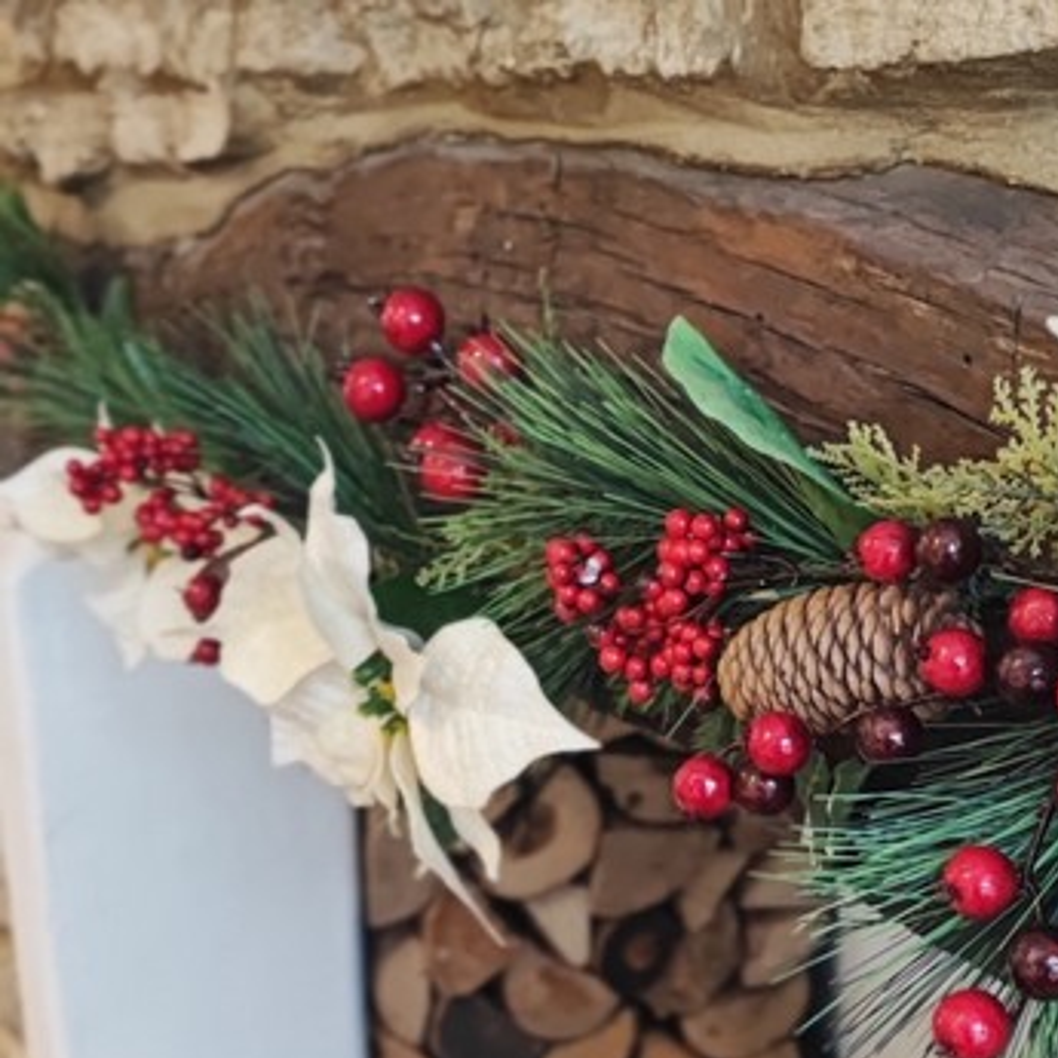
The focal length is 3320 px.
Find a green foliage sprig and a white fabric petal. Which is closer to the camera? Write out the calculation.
Green foliage sprig: at (1004, 486), depth: about 100.7 cm
White fabric petal: at (338, 575), depth: about 116.4 cm
Compare the depths: 100.7 < 116.4
Closer to the camera: green foliage sprig
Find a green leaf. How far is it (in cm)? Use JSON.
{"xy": [755, 424], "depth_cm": 104.8}
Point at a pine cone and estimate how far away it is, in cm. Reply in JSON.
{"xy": [835, 651], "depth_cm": 102.8}
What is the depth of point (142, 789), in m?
1.568
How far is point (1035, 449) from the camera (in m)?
0.988
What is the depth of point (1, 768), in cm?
156.4
